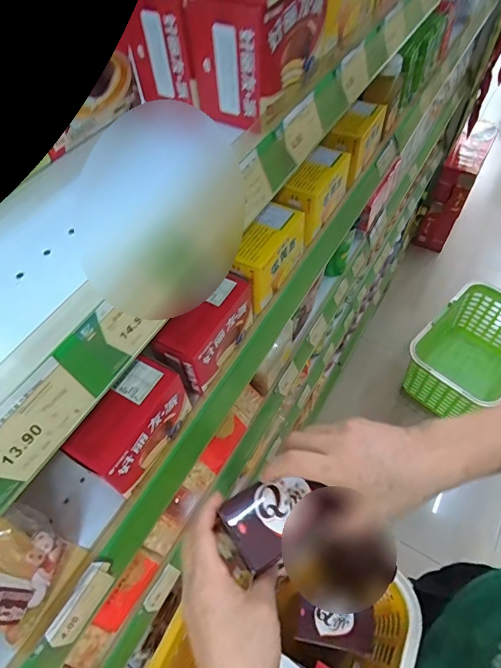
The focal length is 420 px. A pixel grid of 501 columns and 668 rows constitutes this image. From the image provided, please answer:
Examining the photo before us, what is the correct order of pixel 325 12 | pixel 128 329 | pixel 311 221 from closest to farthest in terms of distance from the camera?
1. pixel 128 329
2. pixel 325 12
3. pixel 311 221

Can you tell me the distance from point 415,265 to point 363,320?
0.589 metres

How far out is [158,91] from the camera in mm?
347

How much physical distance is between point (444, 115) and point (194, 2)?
4.374ft

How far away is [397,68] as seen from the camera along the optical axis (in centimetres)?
63.2

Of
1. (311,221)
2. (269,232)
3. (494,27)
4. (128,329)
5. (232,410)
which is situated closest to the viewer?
(128,329)

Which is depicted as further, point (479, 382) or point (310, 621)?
point (479, 382)

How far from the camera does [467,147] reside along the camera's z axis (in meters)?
1.632

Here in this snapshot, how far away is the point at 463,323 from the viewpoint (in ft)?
4.968

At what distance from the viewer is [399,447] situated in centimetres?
33.7

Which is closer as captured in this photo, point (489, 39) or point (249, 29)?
point (249, 29)

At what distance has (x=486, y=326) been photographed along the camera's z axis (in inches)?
58.58

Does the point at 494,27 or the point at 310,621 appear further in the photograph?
the point at 494,27

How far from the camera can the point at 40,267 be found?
258mm

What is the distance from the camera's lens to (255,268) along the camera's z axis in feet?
1.505

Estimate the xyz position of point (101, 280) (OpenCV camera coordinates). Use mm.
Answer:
(-91, -32, 252)

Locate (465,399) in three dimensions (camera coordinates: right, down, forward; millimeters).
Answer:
(653, 198, 1305)

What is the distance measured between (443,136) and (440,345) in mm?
753

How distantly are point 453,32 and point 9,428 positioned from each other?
1112 millimetres

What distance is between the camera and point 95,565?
14.89 inches

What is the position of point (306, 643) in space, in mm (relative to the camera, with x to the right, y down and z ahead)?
(75, 419, 586)

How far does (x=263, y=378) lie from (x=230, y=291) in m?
0.282

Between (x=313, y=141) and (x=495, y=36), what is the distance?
4.947ft
